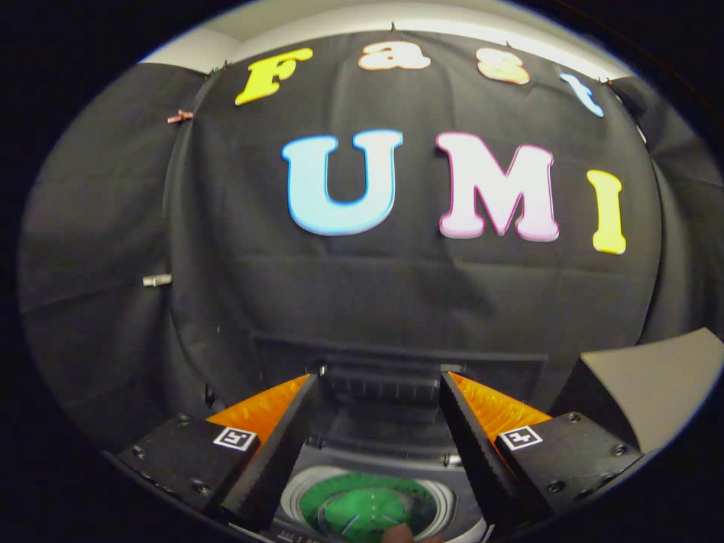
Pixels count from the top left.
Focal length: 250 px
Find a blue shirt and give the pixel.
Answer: There isn't a blue shirt in this view.
Give a pixel on the black cloth wall, and its distance along the optical axis in centimetres.
Answer: (376, 302), 63 centimeters
